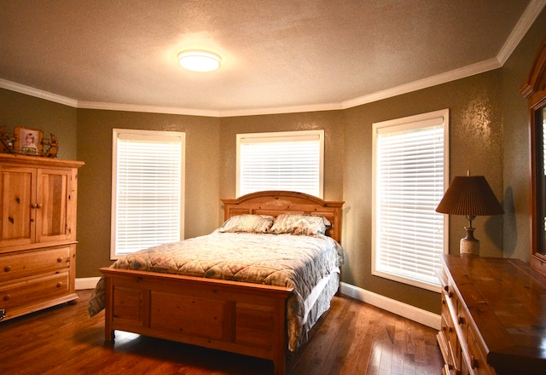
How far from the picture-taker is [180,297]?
256cm

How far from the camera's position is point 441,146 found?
3229mm

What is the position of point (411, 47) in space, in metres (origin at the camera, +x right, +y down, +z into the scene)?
(1.16, -1.17, 2.65)

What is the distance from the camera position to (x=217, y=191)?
490 centimetres

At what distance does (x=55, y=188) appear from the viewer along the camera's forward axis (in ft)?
11.9

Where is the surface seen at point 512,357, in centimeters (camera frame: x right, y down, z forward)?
(67, 48, 89)

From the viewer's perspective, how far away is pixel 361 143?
13.4 feet

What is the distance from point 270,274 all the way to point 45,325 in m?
2.49

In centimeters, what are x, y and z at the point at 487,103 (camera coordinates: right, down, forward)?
(195, -76, 289)

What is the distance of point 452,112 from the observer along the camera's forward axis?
3137 mm

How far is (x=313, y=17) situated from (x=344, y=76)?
1223 millimetres

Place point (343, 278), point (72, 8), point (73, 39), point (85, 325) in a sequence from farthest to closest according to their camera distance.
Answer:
point (343, 278), point (85, 325), point (73, 39), point (72, 8)

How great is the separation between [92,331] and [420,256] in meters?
3.38

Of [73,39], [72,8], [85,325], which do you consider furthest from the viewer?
[85,325]

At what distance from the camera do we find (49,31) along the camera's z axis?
2.46 metres

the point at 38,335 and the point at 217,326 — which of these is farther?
the point at 38,335

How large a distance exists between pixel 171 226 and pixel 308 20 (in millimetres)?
3477

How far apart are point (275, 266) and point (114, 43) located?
7.43 feet

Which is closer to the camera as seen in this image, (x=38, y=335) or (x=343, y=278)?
(x=38, y=335)

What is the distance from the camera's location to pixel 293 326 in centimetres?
222

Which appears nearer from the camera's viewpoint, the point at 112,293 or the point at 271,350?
the point at 271,350

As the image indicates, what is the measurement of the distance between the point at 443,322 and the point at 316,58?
2526 millimetres

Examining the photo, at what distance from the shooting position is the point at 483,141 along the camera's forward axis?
291 cm
